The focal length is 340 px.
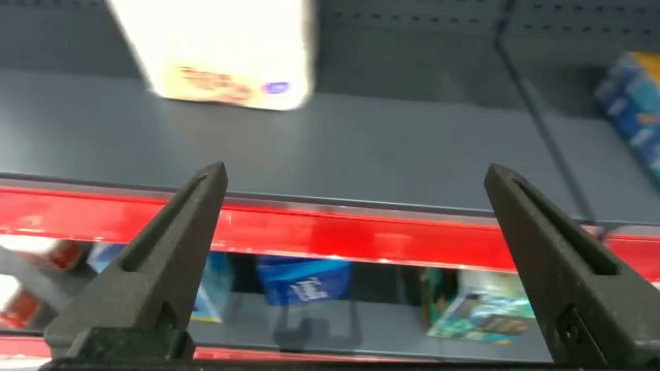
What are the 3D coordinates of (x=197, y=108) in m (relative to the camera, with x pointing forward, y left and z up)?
(0.323, 0.126, 0.074)

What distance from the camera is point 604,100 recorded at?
34.6 cm

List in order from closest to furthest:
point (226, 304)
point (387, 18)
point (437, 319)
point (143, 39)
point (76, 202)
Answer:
point (76, 202) → point (143, 39) → point (387, 18) → point (437, 319) → point (226, 304)

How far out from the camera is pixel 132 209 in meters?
0.252

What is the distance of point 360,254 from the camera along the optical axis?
26.4 cm

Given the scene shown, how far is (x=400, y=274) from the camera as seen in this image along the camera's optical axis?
672 millimetres

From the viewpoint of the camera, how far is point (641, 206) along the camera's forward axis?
0.876ft

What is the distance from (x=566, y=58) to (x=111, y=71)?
1.742 ft

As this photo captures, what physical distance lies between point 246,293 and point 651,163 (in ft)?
1.974

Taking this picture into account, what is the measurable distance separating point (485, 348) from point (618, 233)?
416 millimetres

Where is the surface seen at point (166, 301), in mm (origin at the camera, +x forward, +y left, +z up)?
(76, 37, -27)

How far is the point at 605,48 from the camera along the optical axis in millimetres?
431

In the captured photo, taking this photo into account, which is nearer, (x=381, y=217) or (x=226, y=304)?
(x=381, y=217)

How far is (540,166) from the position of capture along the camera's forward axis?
29.1 centimetres

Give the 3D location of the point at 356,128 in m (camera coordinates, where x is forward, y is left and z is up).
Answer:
(0.312, -0.025, 0.053)

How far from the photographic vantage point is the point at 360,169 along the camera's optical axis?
27.9 centimetres

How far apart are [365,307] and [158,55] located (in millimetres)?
528

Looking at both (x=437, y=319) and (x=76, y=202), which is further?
(x=437, y=319)

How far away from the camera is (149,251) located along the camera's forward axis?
8.1 centimetres

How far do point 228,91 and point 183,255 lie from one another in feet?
0.828

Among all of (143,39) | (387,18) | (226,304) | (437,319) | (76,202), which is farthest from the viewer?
(226,304)

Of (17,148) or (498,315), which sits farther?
(498,315)

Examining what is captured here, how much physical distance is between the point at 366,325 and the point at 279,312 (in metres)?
0.160
